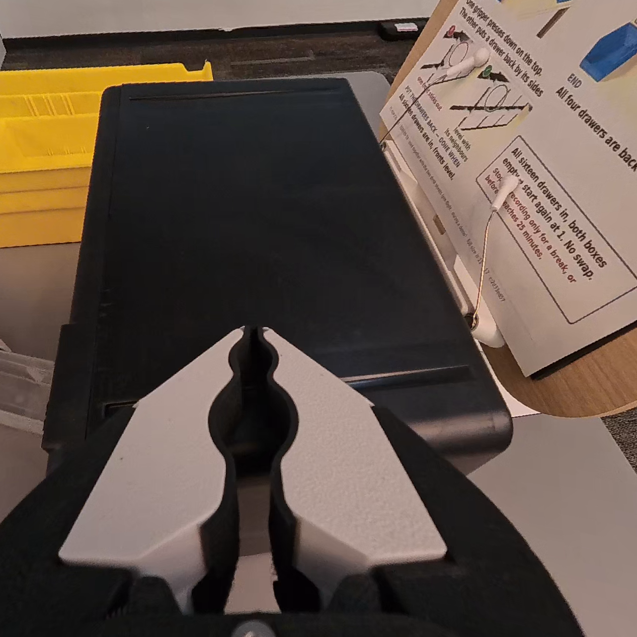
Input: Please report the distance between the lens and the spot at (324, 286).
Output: ~7.0 inches.
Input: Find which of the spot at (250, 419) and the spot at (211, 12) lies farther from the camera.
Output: The spot at (211, 12).
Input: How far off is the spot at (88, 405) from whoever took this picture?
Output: ~5.1 inches.
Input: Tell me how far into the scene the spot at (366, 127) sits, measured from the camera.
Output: ~10.3 inches.
